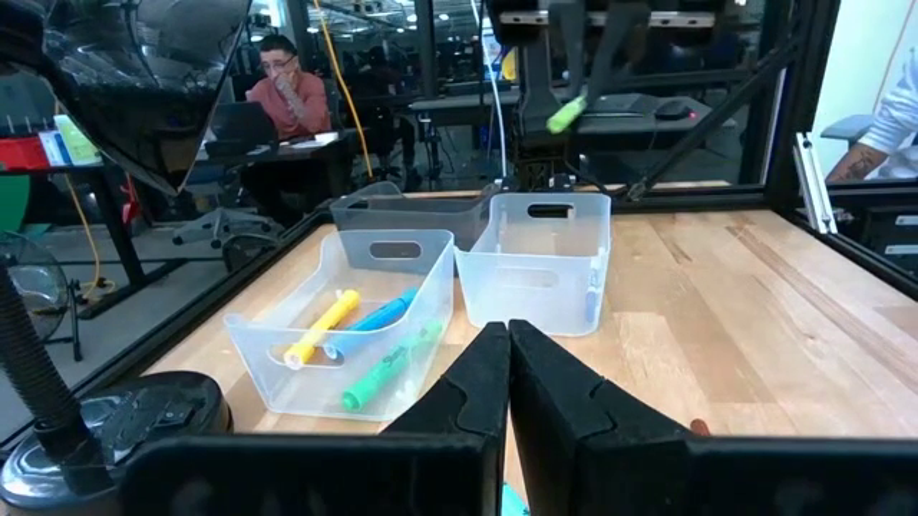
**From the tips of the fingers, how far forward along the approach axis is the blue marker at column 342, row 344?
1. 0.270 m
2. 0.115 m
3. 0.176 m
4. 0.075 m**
3

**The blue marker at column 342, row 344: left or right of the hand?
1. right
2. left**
2

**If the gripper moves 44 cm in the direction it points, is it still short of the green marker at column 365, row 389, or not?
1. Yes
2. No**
2

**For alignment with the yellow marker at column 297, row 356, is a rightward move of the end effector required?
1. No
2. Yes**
1

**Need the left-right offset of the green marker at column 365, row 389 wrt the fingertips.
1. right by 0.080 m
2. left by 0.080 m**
2

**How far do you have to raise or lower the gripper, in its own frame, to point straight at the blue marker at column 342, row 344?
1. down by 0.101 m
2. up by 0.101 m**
1

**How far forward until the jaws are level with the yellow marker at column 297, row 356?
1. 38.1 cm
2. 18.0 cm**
2

